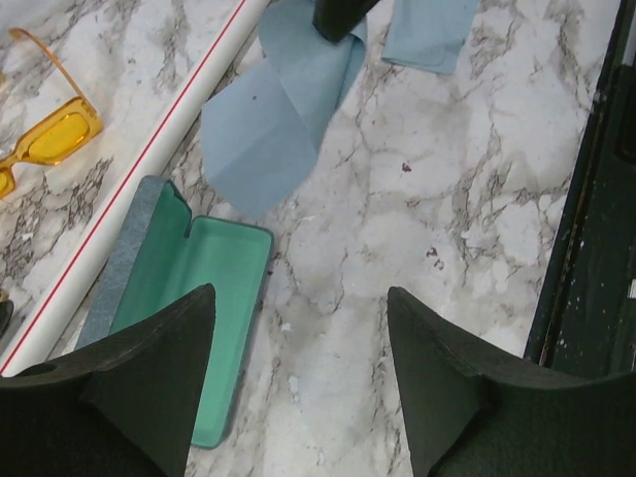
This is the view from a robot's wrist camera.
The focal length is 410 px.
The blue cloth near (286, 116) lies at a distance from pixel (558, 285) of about 0.27 m.
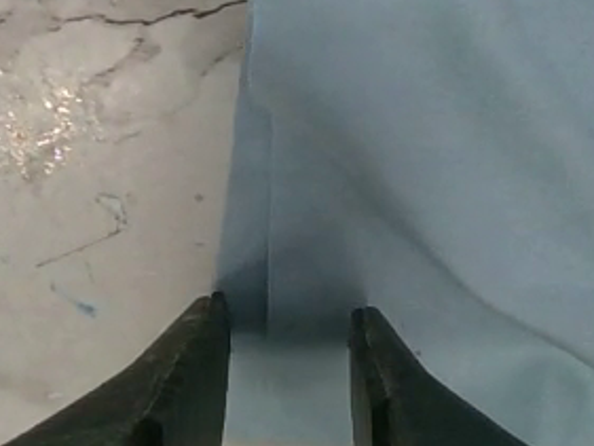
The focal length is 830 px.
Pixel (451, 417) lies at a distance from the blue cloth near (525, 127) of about 0.05 m.
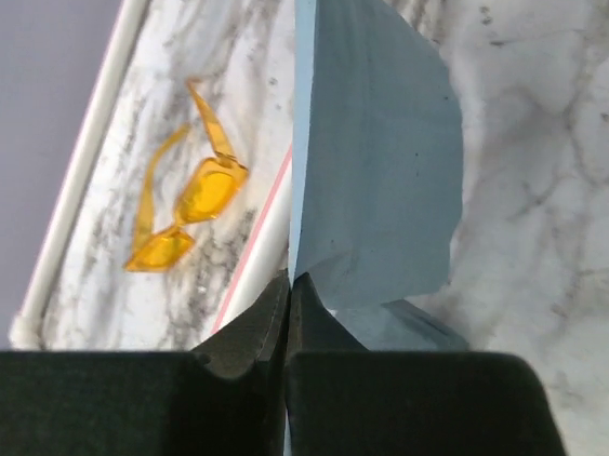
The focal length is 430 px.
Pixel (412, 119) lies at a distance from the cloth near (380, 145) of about 0.03 m.
